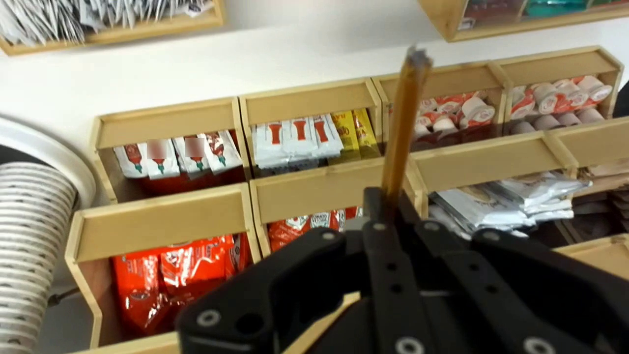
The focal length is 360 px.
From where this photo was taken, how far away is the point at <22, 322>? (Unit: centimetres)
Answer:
35.2 cm.
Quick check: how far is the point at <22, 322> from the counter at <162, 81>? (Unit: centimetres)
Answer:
27.8 cm.
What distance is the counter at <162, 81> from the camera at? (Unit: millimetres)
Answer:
396 mm.
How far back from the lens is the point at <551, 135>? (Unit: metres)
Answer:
0.395 m.
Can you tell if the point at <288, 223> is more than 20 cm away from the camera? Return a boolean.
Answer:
True
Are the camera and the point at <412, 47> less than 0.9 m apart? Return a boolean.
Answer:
True
